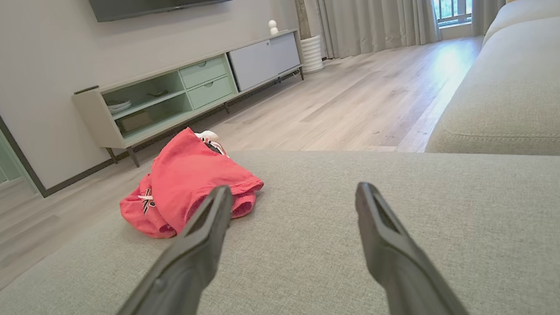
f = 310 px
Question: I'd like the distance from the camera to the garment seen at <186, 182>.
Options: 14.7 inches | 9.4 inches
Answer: 14.7 inches

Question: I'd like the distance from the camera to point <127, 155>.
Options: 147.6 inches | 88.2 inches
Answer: 88.2 inches

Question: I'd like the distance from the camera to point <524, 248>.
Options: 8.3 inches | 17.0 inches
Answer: 8.3 inches

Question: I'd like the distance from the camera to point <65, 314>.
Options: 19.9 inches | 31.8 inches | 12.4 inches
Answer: 12.4 inches

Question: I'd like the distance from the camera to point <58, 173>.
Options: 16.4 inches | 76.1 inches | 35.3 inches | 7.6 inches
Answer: 76.1 inches

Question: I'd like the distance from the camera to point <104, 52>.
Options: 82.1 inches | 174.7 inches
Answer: 82.1 inches

